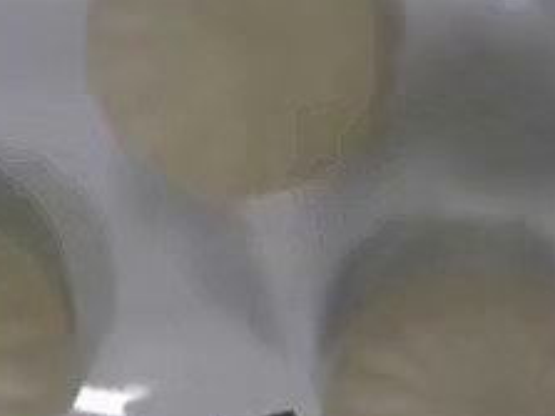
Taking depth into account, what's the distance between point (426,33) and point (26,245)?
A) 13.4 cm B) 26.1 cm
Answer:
A) 13.4 cm
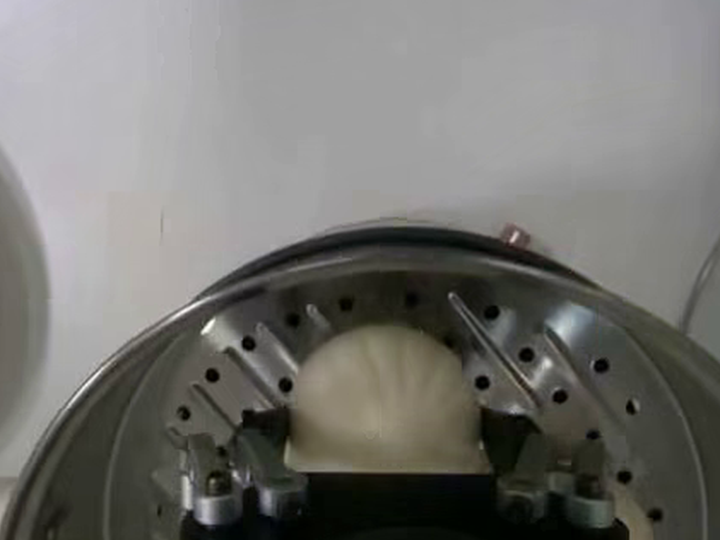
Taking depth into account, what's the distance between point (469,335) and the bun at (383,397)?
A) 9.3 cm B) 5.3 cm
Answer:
B) 5.3 cm
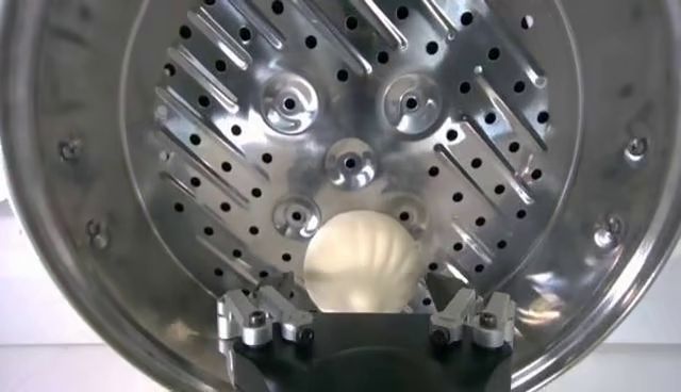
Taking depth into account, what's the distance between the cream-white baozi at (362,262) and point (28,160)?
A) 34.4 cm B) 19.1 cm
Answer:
B) 19.1 cm
